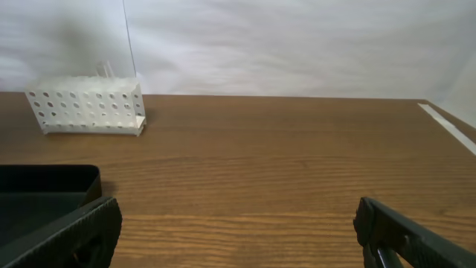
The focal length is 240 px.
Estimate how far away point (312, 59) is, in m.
0.600
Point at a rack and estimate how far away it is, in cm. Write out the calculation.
Location: (88, 109)
Edges: (29, 103), (143, 105)
Span in pixels = √((143 − 29)² + (105 − 103)²) = 114 px
True span ≈ 19.3 cm
Distance = focal length × true span / span in pixels = 240 × 19.3 / 114 = 40.6 cm
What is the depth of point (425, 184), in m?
0.374
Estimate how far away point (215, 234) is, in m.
0.285
